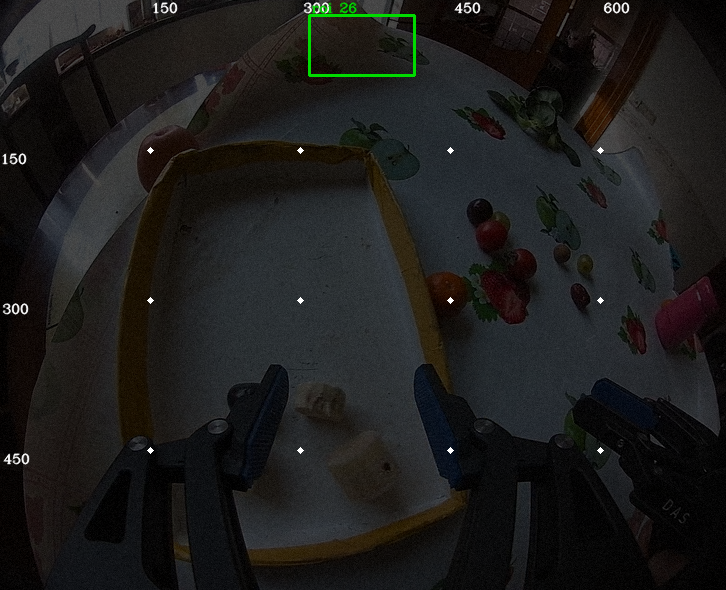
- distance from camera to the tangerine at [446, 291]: 20 cm
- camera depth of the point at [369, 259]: 23 cm
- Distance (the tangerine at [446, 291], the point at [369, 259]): 7 cm
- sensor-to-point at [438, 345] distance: 17 cm
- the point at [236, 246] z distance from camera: 21 cm
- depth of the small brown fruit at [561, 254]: 27 cm
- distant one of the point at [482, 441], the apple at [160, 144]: the apple at [160, 144]
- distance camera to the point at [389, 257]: 23 cm
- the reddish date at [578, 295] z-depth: 25 cm
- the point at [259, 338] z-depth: 19 cm
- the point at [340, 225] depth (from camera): 24 cm
